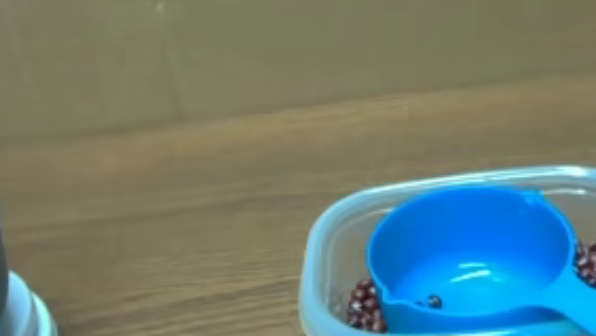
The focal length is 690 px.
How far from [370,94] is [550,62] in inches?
6.57

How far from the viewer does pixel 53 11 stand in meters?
0.620

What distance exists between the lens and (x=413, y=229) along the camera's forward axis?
1.080 feet

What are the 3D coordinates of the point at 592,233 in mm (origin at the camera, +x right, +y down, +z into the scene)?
(146, 32, 334)

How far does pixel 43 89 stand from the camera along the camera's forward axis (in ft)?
2.161

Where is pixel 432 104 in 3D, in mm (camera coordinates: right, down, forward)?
(120, -57, 603)

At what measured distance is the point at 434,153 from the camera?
525mm

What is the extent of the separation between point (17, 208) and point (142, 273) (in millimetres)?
170

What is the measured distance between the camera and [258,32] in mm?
616

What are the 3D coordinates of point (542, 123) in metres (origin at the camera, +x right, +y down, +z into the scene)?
(0.196, -0.036, 0.537)

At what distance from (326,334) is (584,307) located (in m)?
0.096

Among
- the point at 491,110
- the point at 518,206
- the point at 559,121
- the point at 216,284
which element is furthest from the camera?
the point at 491,110

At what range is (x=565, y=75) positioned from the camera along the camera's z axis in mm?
610

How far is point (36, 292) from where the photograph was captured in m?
0.452

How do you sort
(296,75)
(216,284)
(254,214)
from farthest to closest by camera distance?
(296,75), (254,214), (216,284)

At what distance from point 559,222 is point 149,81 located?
448mm

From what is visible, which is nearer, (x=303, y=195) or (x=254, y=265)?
(x=254, y=265)

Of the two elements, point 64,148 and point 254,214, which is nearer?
point 254,214

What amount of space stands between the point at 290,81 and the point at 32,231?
0.255 m

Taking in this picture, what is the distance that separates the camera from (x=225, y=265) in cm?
44.3

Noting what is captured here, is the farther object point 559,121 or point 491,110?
point 491,110

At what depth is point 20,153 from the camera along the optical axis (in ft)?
2.174

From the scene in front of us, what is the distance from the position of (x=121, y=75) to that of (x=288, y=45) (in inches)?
6.30
